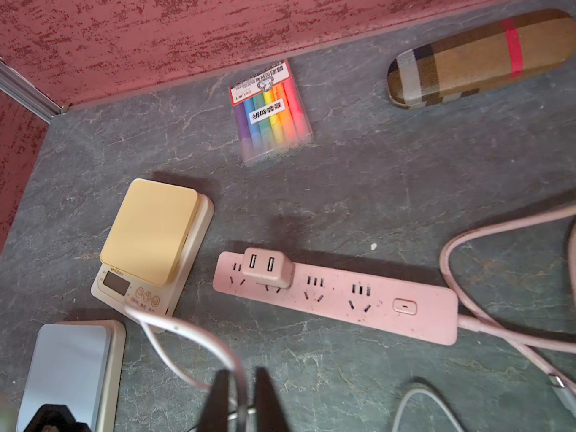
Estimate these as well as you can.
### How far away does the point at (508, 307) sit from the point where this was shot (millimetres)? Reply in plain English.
The range from the camera to the point at (508, 307) is 282 millimetres.

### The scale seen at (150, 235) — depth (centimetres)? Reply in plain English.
The scale seen at (150, 235) sits 35.1 centimetres from the camera.

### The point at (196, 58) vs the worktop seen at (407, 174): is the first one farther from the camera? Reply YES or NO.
YES

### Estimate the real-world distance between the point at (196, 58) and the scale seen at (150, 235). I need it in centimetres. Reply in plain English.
The estimated distance from the scale seen at (150, 235) to the point at (196, 58) is 31.4 centimetres.

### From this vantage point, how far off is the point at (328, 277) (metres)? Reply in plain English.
The distance from the camera to the point at (328, 277) is 0.291 metres.

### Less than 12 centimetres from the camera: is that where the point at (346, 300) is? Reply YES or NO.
NO

